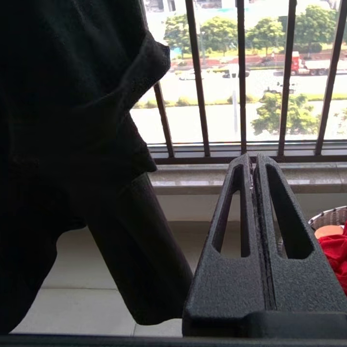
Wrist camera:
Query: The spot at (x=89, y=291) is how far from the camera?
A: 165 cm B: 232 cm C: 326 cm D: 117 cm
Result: D
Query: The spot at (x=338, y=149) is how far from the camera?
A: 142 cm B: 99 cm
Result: B
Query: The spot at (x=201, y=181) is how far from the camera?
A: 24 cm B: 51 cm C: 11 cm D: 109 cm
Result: D
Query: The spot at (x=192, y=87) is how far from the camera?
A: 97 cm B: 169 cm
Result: A
